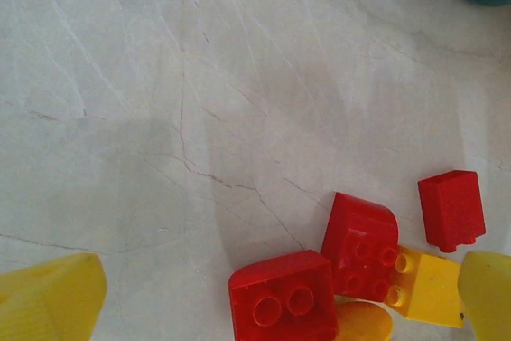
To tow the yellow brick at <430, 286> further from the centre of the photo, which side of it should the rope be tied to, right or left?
right
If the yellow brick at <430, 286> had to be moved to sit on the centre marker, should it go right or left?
left
